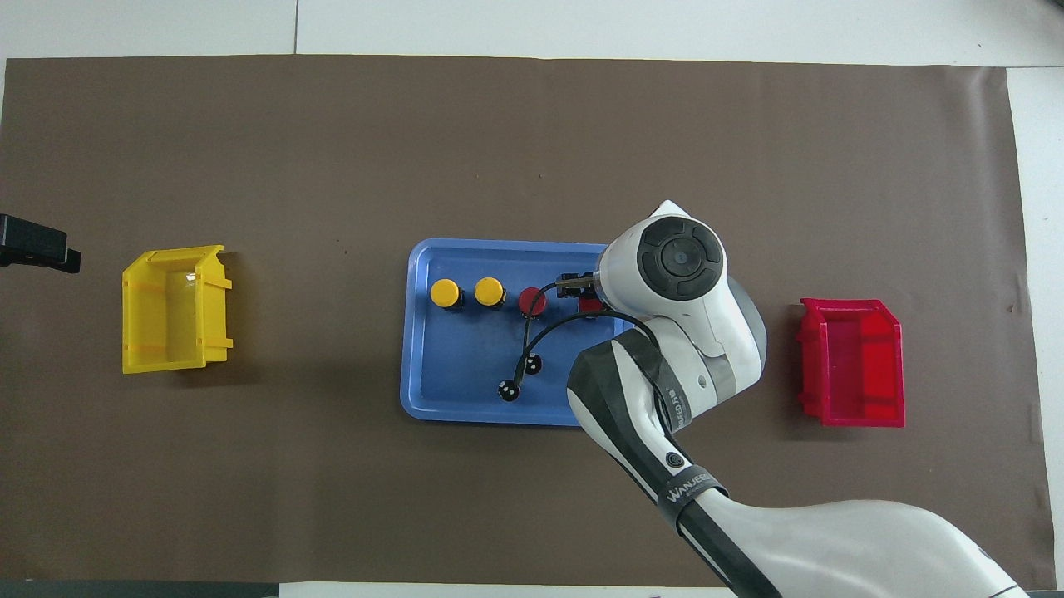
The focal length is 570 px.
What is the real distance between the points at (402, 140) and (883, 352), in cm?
76.9
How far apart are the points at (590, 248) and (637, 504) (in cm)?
37.7
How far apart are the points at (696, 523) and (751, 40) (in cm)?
79.1
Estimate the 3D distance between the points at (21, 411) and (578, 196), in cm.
88.7
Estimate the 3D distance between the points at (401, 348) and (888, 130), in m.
0.82
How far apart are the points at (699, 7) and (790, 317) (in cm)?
51.4
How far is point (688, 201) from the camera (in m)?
0.88
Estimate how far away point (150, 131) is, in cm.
88.5
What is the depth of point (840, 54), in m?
0.90
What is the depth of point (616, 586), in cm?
81.3
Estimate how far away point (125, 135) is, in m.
0.89
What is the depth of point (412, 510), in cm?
82.1
